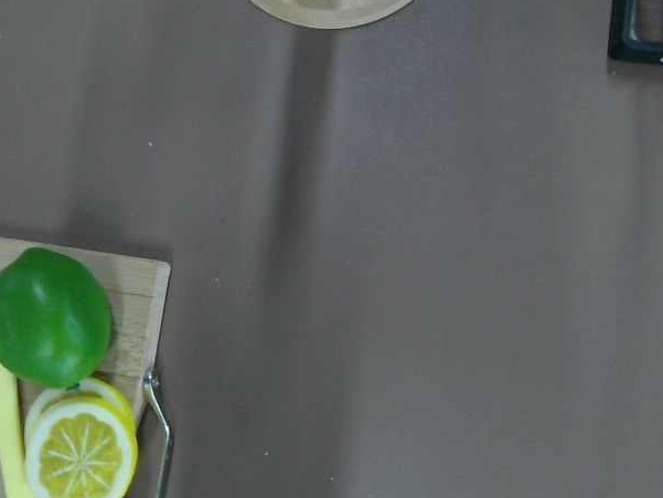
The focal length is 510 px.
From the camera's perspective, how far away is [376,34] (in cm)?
30.5

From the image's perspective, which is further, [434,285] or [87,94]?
[87,94]

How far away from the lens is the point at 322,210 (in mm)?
298

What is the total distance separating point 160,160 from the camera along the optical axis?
12.12 inches

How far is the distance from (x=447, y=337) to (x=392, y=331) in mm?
31

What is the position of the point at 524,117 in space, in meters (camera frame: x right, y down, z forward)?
(0.112, -0.076, 0.295)

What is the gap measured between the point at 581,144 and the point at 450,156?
0.07 meters

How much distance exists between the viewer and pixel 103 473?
259 millimetres

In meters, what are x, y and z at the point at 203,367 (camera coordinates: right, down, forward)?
(-0.074, 0.068, 0.295)

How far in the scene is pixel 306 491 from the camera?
0.934 ft

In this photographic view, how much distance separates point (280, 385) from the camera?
291mm

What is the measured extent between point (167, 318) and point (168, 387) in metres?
0.04

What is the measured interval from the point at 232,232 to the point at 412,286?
109mm

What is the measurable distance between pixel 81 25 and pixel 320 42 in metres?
0.15

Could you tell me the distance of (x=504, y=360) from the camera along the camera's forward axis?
284mm

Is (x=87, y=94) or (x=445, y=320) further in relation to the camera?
(x=87, y=94)

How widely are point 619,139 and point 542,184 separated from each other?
51mm

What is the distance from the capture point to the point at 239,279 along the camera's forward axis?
29.8 cm

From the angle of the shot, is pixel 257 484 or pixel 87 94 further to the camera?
pixel 87 94

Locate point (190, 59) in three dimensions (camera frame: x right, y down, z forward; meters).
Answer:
(-0.086, -0.116, 0.312)

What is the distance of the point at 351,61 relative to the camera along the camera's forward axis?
305 mm
